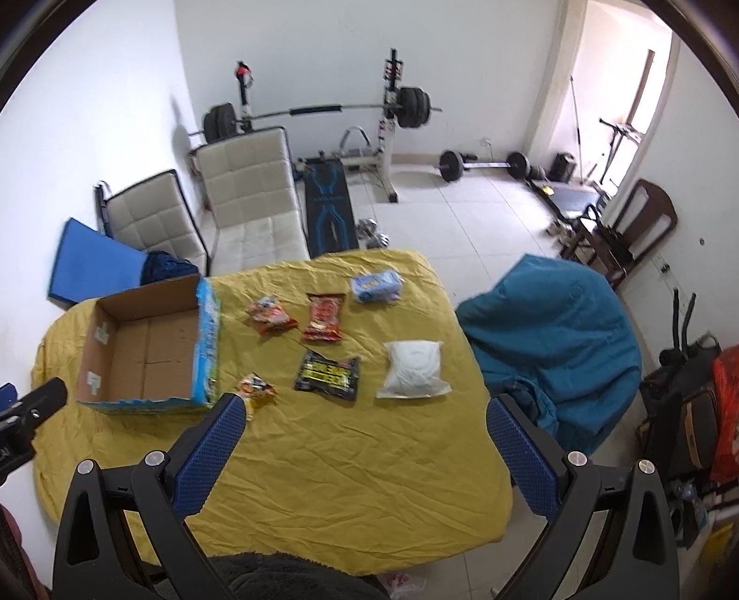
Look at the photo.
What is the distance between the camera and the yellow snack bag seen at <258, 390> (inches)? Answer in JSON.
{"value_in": 18.2}
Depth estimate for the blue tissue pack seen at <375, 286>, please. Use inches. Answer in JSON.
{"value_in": 22.9}
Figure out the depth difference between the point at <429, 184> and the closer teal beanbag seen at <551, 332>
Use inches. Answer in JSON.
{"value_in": 63.3}
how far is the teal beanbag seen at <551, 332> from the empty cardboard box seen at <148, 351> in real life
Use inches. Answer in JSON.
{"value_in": 37.0}
